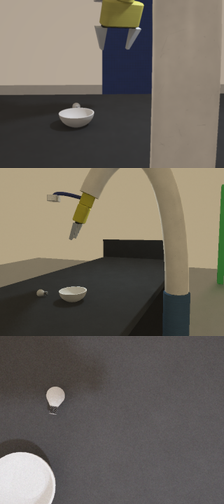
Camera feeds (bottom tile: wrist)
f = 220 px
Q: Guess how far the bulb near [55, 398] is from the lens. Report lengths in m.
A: The camera is 0.315 m from the bulb near [55, 398].
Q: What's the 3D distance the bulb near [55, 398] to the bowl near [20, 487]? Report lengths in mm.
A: About 141 mm, straight-line.
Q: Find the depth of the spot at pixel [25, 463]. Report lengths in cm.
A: It's 33.3 cm away.
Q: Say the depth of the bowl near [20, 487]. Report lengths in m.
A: It's roughly 0.334 m from the lens.
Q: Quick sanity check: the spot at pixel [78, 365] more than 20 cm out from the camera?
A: Yep.
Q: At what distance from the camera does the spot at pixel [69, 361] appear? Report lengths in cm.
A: Close to 34.1 cm.
